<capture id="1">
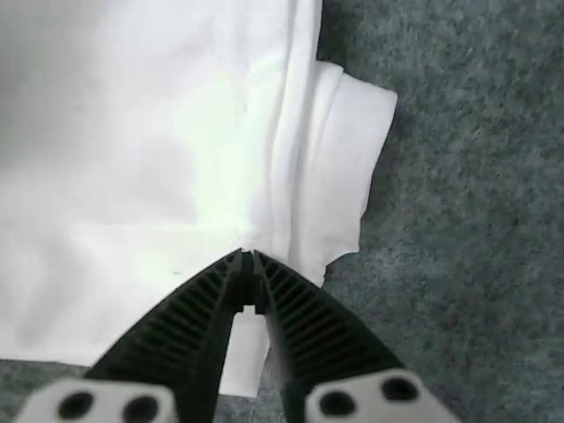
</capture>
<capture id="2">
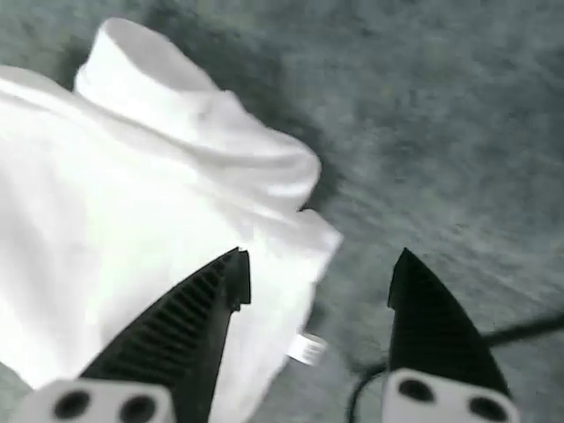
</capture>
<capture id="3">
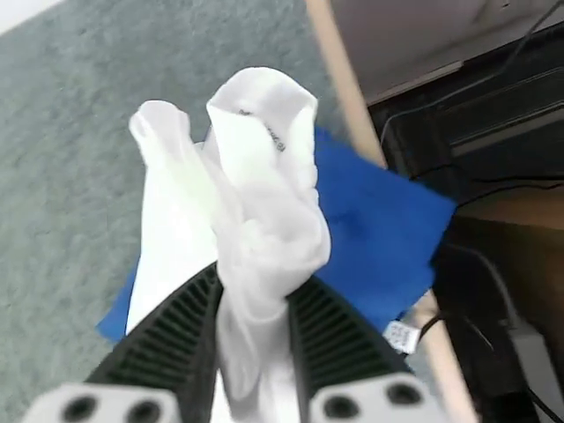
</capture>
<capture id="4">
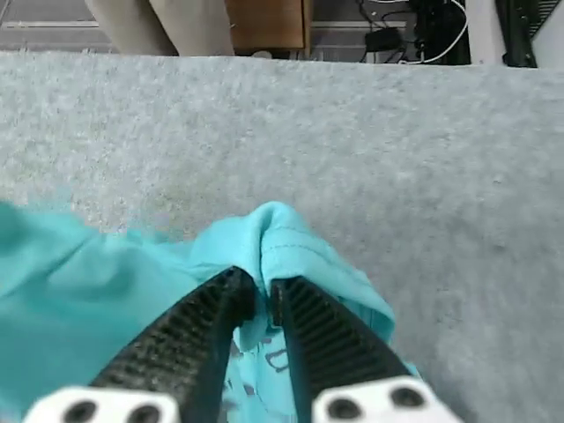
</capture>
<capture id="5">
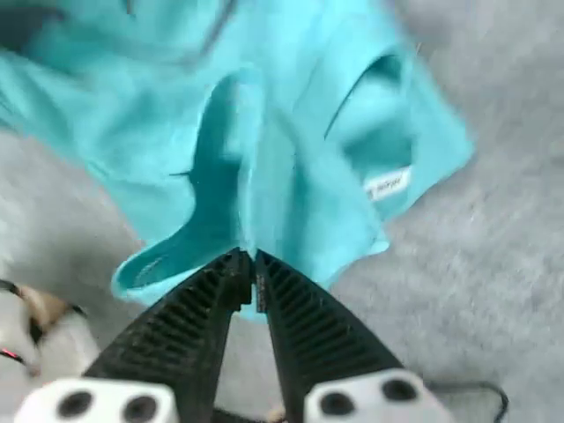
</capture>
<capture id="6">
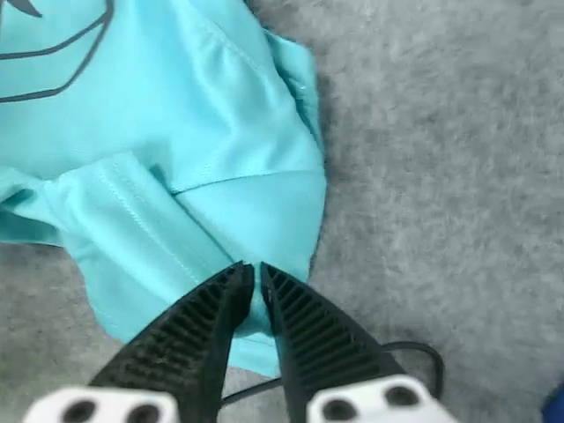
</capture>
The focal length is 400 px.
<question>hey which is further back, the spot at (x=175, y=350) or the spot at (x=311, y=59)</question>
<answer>the spot at (x=311, y=59)</answer>
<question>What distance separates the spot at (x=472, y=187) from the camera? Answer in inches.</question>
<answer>8 inches</answer>
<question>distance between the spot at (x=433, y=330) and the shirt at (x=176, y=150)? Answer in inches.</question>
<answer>6 inches</answer>
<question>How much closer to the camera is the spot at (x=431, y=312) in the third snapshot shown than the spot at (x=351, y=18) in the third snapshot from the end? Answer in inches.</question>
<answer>38 inches</answer>
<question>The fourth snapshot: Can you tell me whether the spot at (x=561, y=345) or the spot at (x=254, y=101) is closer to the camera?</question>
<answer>the spot at (x=561, y=345)</answer>
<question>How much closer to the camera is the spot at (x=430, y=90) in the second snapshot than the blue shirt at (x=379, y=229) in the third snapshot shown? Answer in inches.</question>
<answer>4 inches</answer>
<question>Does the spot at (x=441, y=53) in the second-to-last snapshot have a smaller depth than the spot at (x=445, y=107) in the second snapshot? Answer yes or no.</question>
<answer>no</answer>
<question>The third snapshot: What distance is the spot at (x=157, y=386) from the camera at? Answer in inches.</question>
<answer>3 inches</answer>
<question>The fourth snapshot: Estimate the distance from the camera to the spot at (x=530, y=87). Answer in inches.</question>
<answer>12 inches</answer>
